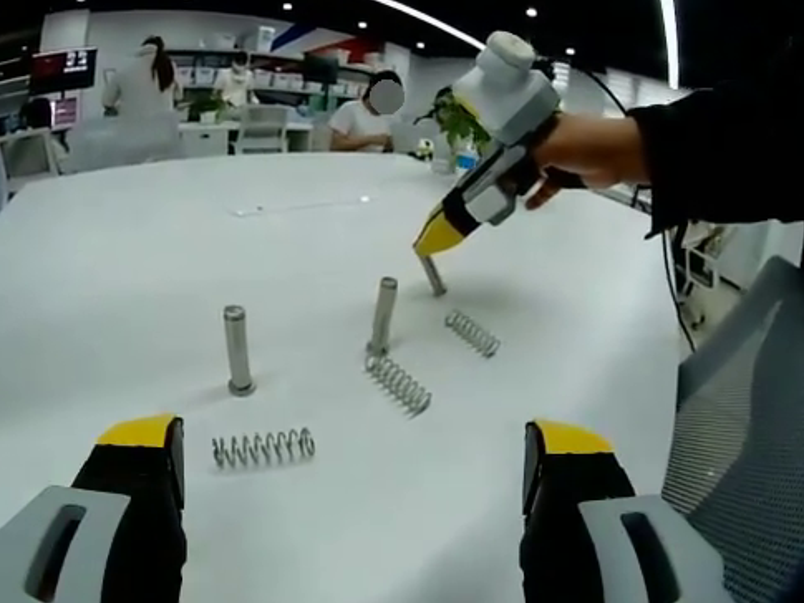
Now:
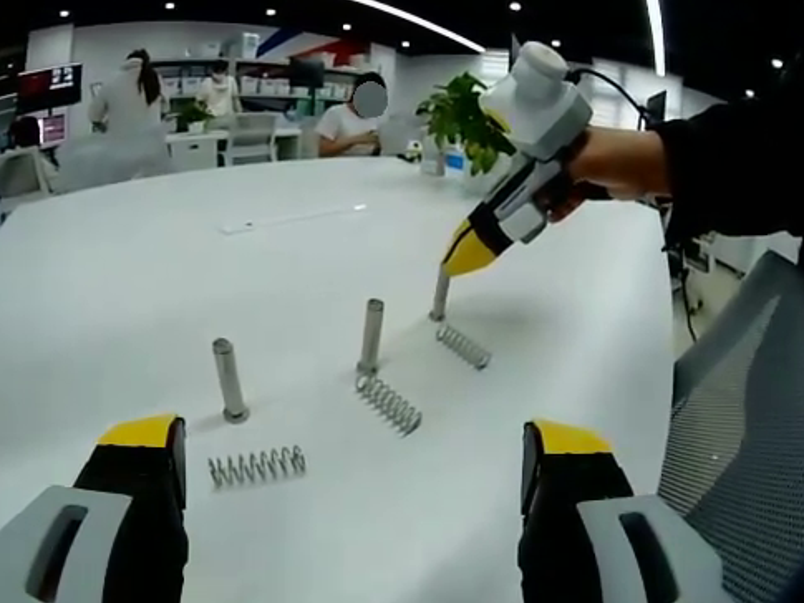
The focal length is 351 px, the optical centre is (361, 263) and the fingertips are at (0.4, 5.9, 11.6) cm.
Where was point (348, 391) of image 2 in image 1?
[358, 371]
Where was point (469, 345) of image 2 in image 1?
[479, 332]
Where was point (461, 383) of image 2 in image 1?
[469, 369]
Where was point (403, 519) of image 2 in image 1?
[410, 504]
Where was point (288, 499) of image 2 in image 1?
[293, 484]
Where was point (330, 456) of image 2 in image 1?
[337, 440]
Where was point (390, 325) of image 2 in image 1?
[402, 305]
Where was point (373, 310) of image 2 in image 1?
[387, 288]
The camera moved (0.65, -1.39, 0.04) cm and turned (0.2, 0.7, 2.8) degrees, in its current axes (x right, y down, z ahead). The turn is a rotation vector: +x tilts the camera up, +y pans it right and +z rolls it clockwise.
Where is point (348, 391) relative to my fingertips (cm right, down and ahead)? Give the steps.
Match in image 1: (358, 371)
Lens distortion: too large to triangulate
Estimated depth ~ 23.1 cm
Right of the camera ~ -0.9 cm
Down from the camera ~ 8.9 cm
Offset = (right, down, depth) - fingertips = (-0.9, 8.9, 23.1) - (0.4, 5.9, 11.6) = (-1.3, 3.0, 11.5) cm
Is that point where the fingertips would close? no
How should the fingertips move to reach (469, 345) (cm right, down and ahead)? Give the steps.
Match in image 1: (479, 332)
Lens distortion: small
With the camera's turn undone = (479, 332) rotated by (-0.2, -0.7, -2.8) degrees = (478, 327)
Parallax in y = 327 - 345 = -18 px
Pixels from centre = 327 - 263 = 64 px
Depth = (focal length * move down - pixels from centre * move ahead) / parallax = (351 * (-1.39) - 64 * 0.04) / (-18) = (-487.89 - 2.56) / (-18) = -490.45 / (-18) = 27.2 cm
Right of the camera ~ 8.9 cm
Down from the camera ~ 6.8 cm
Offset = (right, down, depth) - fingertips = (8.9, 6.8, 27.2) - (0.4, 5.9, 11.6) = (8.5, 0.9, 15.6) cm
Is that point where the fingertips would close? no
